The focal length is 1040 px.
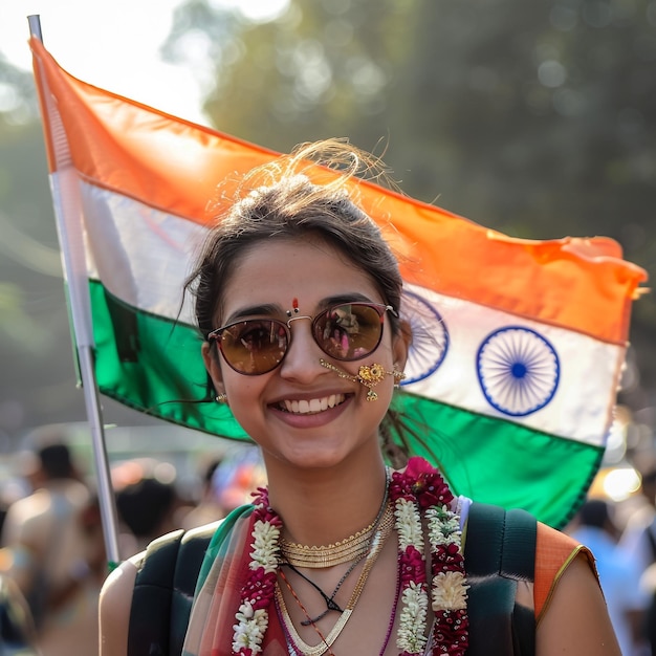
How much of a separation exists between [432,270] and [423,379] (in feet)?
1.31

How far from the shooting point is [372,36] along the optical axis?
23594mm

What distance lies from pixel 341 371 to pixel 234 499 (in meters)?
6.36

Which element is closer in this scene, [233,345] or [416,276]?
[233,345]

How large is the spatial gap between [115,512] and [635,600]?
3.21m

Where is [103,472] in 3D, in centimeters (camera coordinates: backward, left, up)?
(-320, 69, -44)

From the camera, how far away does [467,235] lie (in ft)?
12.7

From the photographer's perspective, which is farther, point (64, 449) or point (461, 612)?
point (64, 449)

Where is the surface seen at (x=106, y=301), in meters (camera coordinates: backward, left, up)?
(-3.68, 0.79, 0.09)

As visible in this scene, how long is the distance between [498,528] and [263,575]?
0.55 metres

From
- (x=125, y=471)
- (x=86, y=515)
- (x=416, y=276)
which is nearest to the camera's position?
(x=416, y=276)

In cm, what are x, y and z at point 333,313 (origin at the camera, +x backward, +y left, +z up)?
(-234, -1, 3)

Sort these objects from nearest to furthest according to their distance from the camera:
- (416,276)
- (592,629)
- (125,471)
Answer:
(592,629) → (416,276) → (125,471)

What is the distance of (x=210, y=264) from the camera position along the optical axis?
264cm

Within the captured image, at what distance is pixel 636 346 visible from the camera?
2242cm

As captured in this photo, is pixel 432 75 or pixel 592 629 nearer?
pixel 592 629

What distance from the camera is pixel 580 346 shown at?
12.6 ft

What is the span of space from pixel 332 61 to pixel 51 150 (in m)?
21.5

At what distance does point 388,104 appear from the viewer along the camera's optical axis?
2244 centimetres

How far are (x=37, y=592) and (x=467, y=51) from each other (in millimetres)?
16336

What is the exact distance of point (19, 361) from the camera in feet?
164

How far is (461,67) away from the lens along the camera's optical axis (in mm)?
20375

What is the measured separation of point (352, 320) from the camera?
2.35 meters
